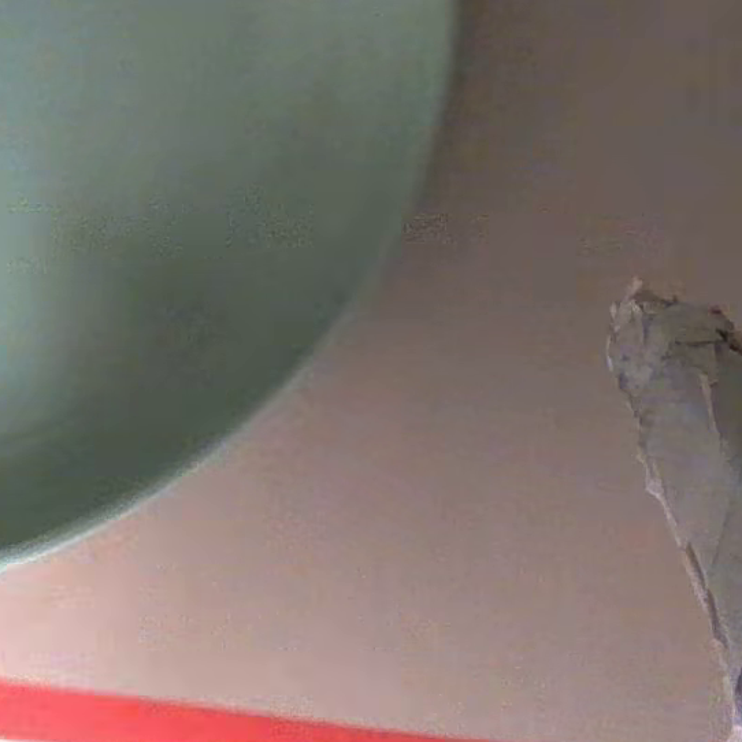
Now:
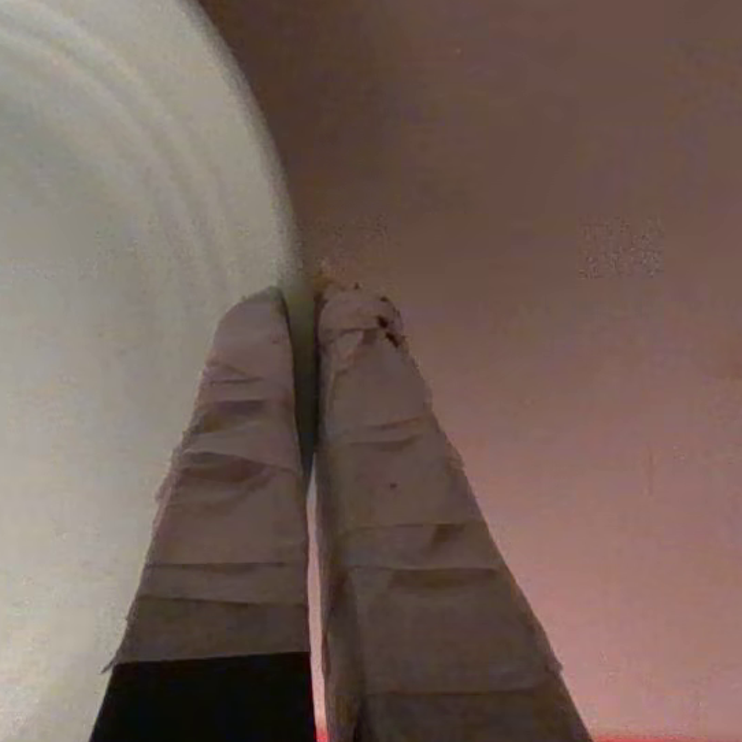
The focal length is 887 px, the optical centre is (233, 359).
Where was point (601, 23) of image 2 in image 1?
[641, 31]
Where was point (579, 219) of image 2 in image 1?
[599, 227]
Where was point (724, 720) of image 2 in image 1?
out of view
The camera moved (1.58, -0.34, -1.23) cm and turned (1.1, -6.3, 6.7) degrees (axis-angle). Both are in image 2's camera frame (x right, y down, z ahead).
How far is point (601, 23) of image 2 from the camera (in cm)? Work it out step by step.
Match in image 1: (641, 31)
Lens distortion: small
Without the rotation = (641, 31) rotated by (-1.1, 6.3, -6.7) degrees = (719, -21)
Parallax in x = 719 - 601 = 118 px
Pixels from centre = 719 - 233 = 486 px
Depth = (focal length * move right - pixels from centre * move ahead) / parallax = (887 * 1.58 - 486 * (-1.23)) / 118 = (1401.46 - (-597.78)) / 118 = 1999.24 / 118 = 16.9 cm
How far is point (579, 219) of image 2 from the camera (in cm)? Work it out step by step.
Match in image 1: (599, 227)
Lens distortion: small
Without the rotation = (599, 227) rotated by (-1.1, 6.3, -6.7) degrees = (699, 188)
Parallax in x = 699 - 579 = 120 px
Pixels from centre = 699 - 233 = 466 px
Depth = (focal length * move right - pixels from centre * move ahead) / parallax = (887 * 1.58 - 466 * (-1.23)) / 120 = (1401.46 - (-573.18)) / 120 = 1974.64 / 120 = 16.5 cm
